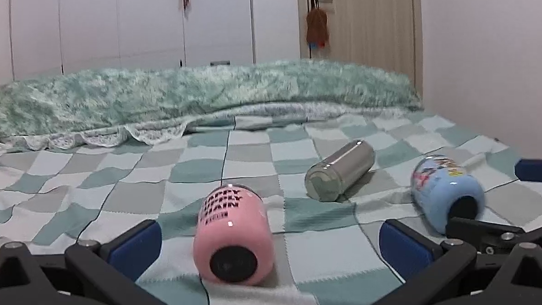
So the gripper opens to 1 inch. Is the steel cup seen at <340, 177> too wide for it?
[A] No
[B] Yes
[B]

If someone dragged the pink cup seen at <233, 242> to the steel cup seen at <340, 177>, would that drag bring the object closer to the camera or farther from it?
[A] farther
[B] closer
[A]

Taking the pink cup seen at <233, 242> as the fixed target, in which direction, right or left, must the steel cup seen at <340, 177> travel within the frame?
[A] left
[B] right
[A]

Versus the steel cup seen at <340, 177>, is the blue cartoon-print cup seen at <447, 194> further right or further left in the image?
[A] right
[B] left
[A]

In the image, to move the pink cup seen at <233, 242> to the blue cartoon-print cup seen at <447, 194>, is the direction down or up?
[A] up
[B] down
[A]

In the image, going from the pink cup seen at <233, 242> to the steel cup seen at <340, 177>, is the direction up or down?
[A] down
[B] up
[B]

